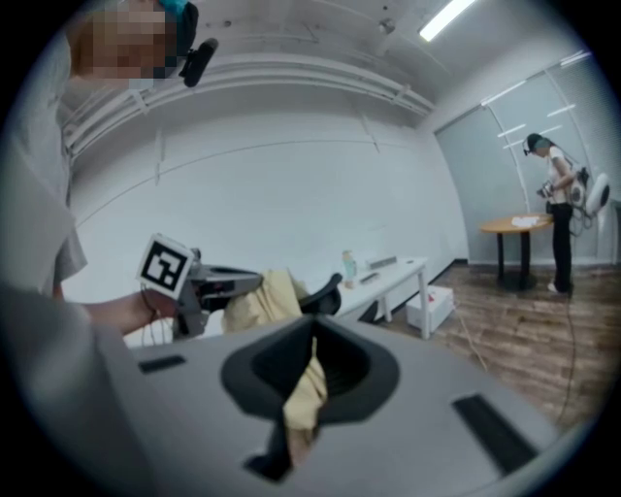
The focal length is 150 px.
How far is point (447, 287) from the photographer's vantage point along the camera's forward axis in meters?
1.544

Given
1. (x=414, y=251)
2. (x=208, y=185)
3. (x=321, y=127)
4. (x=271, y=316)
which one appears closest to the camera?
(x=271, y=316)

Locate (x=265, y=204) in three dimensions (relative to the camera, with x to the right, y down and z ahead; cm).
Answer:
(-42.6, -33.4, 119.2)

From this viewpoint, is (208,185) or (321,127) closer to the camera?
(208,185)

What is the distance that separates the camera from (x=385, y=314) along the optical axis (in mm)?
1451

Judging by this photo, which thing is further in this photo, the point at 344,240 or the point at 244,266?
the point at 344,240

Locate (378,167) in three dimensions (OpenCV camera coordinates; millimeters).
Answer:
(783, -934, 1599)

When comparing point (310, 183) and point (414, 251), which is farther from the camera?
point (414, 251)

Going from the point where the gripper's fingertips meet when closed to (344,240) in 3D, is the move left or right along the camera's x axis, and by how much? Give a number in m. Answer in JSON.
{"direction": "right", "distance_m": 0.295}

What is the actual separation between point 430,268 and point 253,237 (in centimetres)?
233.0

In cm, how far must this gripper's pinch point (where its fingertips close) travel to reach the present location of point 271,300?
17.6

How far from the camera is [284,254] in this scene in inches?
48.12

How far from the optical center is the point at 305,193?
130.1 centimetres

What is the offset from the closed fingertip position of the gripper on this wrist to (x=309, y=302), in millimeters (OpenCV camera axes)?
(-7, 81, 211)

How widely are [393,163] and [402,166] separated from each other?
17.3 cm

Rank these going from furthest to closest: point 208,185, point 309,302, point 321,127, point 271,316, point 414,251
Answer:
point 414,251 > point 321,127 > point 208,185 > point 309,302 > point 271,316

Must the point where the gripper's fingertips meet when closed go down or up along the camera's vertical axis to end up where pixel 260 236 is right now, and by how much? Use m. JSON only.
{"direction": "up", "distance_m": 0.111}

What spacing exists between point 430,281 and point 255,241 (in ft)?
7.765

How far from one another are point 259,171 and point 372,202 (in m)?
1.190

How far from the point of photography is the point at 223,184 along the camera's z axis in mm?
1091

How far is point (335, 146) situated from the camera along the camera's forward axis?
1438 millimetres

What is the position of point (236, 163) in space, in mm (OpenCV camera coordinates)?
(-710, -719, 1129)

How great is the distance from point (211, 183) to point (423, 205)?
258.8 cm

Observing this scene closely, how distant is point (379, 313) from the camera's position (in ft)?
4.811

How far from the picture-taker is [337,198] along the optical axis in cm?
139.5

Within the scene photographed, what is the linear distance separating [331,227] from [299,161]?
713 millimetres

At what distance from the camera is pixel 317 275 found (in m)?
1.300
